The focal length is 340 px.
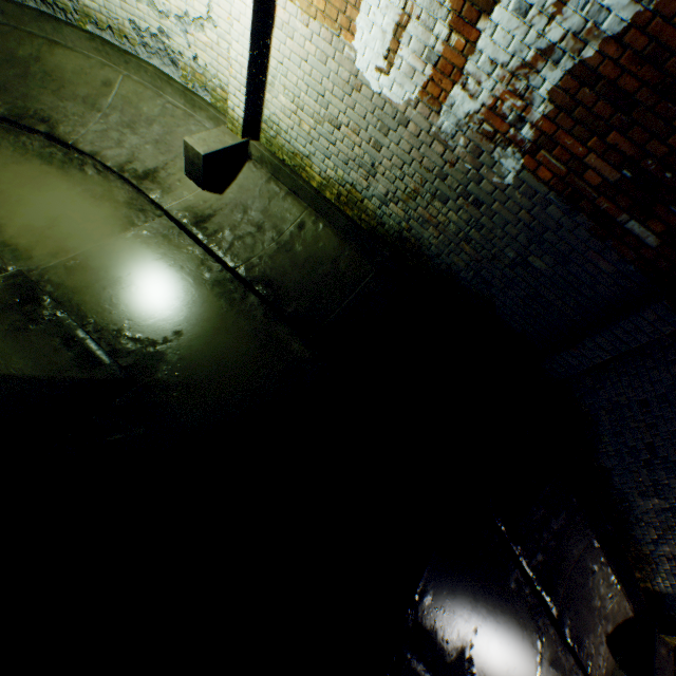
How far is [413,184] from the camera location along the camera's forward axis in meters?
3.75

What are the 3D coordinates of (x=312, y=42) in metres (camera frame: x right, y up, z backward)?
(-0.27, 3.04, -3.48)

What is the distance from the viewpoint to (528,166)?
9.88ft

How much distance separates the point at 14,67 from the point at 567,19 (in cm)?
642

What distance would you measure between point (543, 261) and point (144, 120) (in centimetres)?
549

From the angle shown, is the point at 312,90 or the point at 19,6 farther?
the point at 19,6

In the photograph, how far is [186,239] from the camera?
4.35 meters

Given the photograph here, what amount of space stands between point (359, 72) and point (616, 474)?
5736mm

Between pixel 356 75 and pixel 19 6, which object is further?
pixel 19 6

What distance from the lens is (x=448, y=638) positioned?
11.2 ft

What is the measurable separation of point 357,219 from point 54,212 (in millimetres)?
3600

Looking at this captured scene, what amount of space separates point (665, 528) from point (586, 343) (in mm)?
3240

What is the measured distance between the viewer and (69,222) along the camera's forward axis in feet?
12.9

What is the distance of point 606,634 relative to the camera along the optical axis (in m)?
5.49

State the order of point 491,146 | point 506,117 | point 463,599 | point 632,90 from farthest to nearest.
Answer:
1. point 463,599
2. point 491,146
3. point 506,117
4. point 632,90

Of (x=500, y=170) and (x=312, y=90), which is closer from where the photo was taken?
(x=500, y=170)

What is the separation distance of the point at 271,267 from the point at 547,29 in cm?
333

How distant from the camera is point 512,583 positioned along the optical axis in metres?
4.30

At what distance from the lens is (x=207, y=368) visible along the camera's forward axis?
3629 mm

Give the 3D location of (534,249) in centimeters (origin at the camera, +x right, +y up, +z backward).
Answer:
(198, 89, -340)

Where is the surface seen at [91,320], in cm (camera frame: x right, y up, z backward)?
(-254, 18, -348)

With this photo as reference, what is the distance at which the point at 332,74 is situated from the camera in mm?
3557

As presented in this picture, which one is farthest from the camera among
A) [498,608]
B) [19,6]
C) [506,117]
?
[19,6]
